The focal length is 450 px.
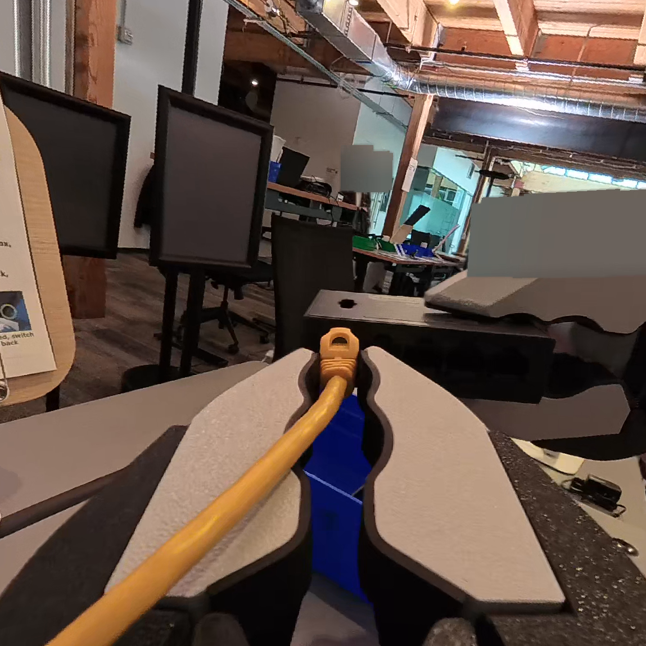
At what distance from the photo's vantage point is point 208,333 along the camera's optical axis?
332.9 centimetres

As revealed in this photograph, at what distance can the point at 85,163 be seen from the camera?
102.5 cm

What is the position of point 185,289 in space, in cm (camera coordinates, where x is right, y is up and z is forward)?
(-123.6, 25.6, 424.1)

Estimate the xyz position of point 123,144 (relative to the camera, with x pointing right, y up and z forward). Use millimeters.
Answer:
(-432, 374, 1072)

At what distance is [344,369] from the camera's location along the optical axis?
12.2 centimetres

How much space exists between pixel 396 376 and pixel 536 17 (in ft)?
21.468

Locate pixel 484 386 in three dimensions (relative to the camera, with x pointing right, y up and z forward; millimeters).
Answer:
(56, -23, 151)

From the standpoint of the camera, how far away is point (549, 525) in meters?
0.070

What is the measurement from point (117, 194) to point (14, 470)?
0.781m

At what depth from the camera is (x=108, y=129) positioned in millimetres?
1035

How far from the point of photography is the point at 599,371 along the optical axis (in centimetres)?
17.9

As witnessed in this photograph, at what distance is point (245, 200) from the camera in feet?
3.401

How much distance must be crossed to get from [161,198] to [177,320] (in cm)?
273.4

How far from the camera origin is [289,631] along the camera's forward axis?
33.3 cm

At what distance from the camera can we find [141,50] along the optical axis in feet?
17.121
